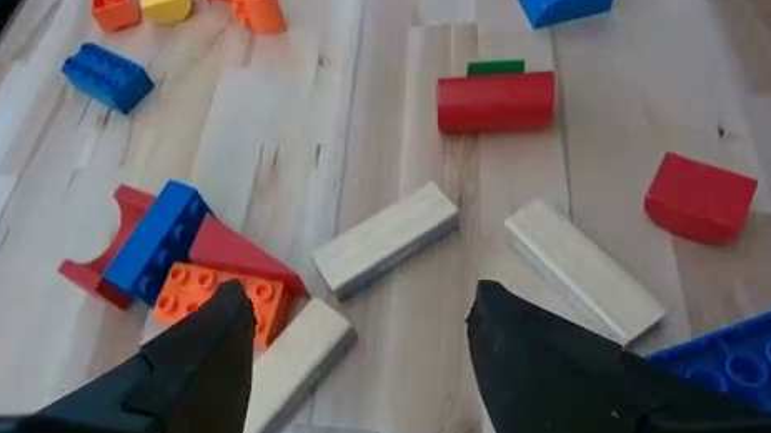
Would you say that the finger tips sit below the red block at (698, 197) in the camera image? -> Yes.
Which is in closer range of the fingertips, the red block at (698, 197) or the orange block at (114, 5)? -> The red block.
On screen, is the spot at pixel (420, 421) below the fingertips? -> Yes.
